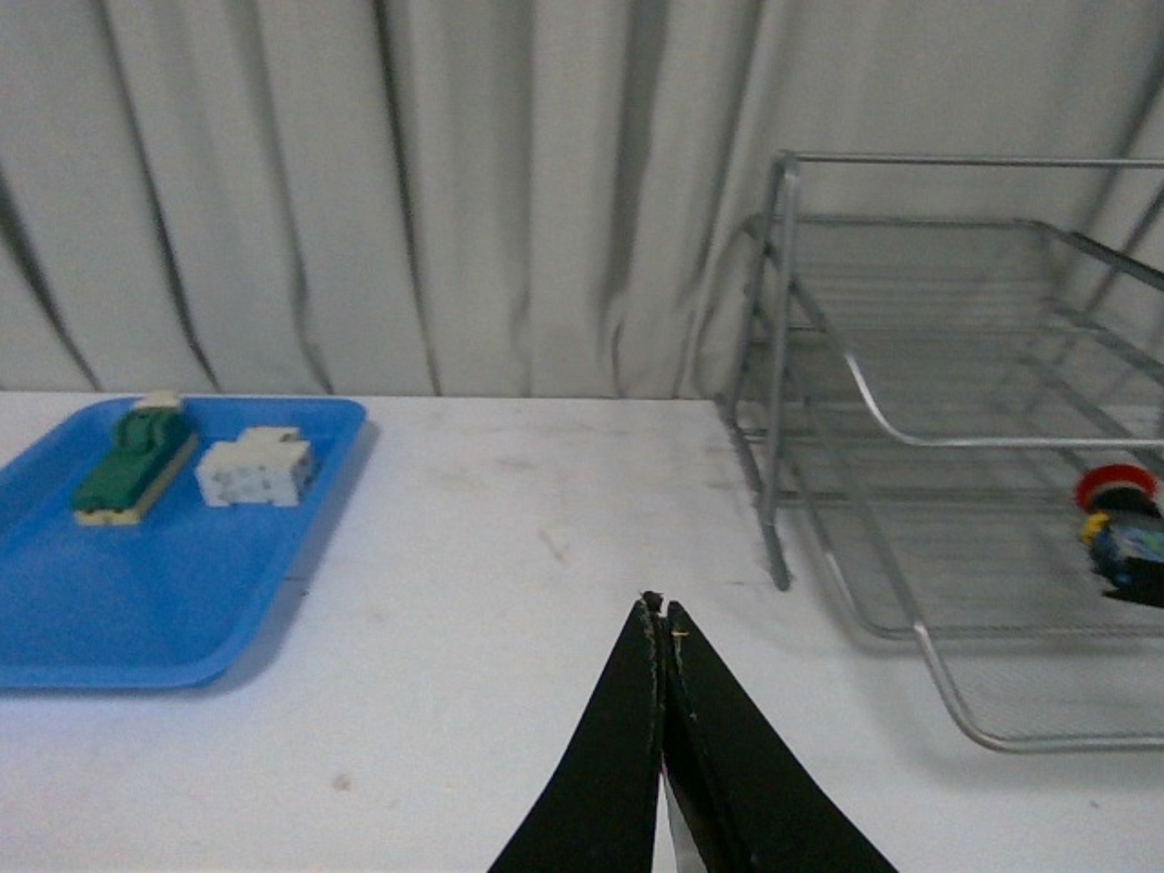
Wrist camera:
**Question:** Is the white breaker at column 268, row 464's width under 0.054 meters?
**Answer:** Nope

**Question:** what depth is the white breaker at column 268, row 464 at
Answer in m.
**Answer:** 0.557

